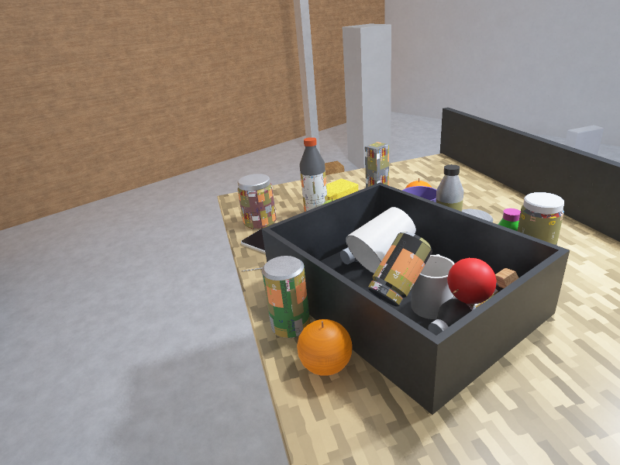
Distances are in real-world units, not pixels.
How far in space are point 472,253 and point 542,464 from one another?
1.219 feet

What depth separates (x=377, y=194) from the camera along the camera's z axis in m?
0.92

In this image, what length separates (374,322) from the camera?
0.58m

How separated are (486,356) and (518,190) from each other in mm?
662

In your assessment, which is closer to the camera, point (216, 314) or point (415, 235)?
point (415, 235)

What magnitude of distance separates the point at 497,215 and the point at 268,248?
22.16 inches

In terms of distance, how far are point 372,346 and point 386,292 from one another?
8.1 centimetres

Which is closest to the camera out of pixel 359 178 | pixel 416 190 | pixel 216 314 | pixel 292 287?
pixel 292 287

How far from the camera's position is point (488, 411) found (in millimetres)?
541

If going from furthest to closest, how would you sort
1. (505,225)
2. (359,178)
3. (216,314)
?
(216,314) → (359,178) → (505,225)

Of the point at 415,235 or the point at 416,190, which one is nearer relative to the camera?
the point at 415,235

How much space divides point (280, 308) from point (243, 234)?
1.314 ft

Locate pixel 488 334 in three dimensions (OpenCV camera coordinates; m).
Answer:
(0.236, 0.135, 0.562)

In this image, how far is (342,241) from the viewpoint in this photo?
90.6 cm

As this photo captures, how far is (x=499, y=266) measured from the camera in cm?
73.4

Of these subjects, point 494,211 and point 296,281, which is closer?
point 296,281

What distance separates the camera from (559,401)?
54.6 cm

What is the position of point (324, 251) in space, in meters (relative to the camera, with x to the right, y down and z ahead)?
(0.030, 0.039, 0.883)

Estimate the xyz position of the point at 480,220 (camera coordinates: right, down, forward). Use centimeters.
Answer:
(29.6, -2.1, 73.7)

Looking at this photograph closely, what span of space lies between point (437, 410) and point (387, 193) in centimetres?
47.4

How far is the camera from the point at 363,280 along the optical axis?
2.658ft

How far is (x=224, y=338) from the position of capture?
6.027 feet

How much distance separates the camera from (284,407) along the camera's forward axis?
57.4 centimetres
